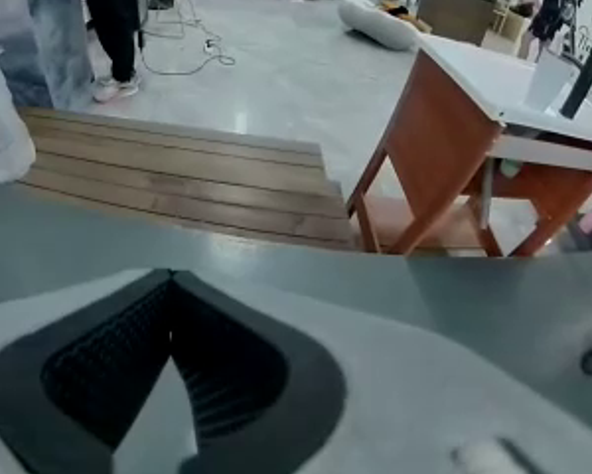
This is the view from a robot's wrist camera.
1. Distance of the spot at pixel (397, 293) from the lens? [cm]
I'd estimate 84.1 centimeters.
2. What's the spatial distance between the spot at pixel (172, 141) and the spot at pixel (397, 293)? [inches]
Close to 38.6 inches.
